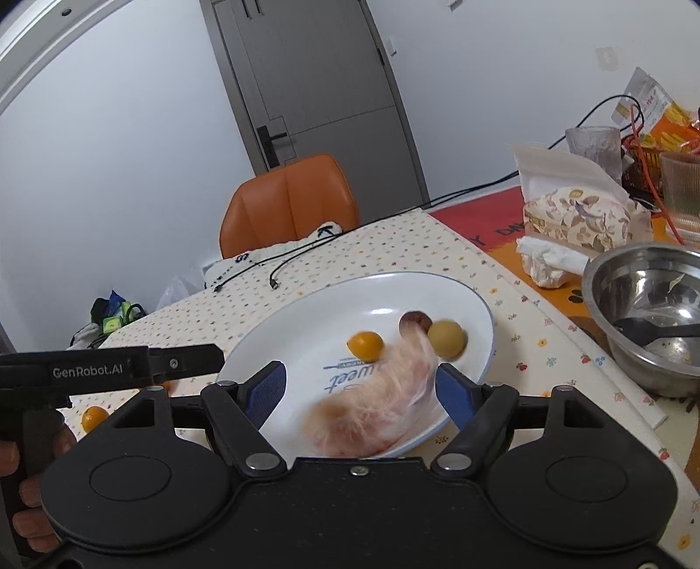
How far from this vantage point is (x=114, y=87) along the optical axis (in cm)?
122.1

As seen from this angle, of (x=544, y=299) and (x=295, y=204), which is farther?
(x=295, y=204)

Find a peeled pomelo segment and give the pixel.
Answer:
(376, 411)

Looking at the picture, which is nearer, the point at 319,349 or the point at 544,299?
the point at 544,299

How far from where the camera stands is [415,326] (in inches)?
9.36

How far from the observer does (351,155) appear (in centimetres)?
168.4

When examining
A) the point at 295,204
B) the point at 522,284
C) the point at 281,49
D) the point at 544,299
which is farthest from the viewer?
the point at 281,49

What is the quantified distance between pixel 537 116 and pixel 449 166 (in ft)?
2.289

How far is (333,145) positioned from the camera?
164.5cm

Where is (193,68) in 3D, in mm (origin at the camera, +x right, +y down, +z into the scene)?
(-914, -1209, 1317)

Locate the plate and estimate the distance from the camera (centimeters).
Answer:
(306, 324), 30.1 centimeters

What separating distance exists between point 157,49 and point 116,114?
1.461ft

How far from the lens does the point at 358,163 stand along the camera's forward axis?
170.9 centimetres

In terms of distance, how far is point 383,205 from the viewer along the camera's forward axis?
1.829 meters

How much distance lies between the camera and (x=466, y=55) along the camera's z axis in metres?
0.882

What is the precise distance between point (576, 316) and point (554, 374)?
0.071m

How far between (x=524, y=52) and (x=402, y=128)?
1095 millimetres

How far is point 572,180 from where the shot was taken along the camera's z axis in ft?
0.879

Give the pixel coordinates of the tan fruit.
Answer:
(445, 338)

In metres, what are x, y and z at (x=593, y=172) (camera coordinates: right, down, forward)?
(0.218, -0.109, 0.233)
